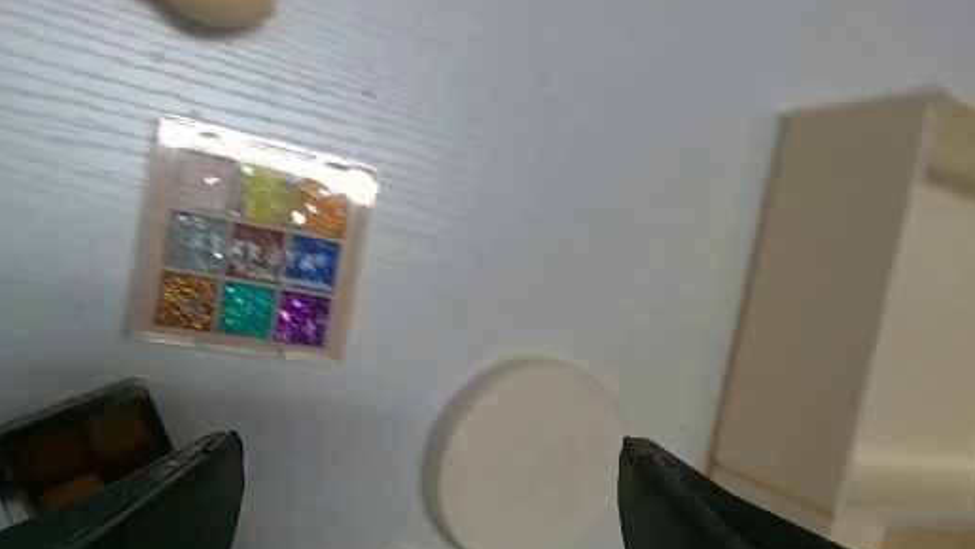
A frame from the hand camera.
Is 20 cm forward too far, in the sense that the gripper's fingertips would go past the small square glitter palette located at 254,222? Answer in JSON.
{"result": true}
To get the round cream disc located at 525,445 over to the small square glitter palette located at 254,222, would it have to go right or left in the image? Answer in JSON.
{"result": "left"}
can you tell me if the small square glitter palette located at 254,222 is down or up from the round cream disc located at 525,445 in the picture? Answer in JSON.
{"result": "up"}
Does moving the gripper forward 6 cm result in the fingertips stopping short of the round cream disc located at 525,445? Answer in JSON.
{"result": true}
